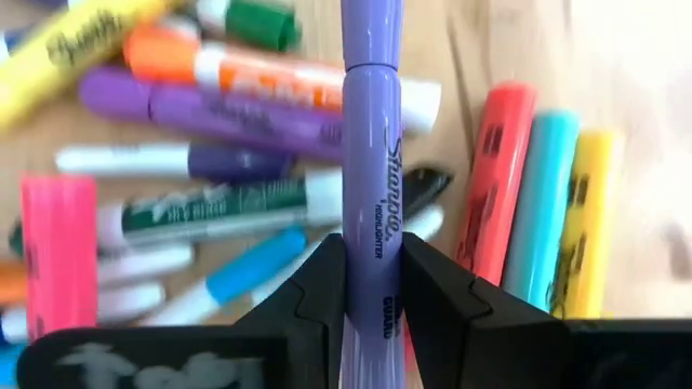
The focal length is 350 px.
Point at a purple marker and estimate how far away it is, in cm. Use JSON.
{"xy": [371, 17], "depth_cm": 9.3}
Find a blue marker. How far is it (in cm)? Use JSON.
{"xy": [542, 204], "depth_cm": 12.9}
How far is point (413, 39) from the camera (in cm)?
15.2
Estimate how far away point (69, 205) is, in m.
0.10
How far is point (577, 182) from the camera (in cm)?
13.3
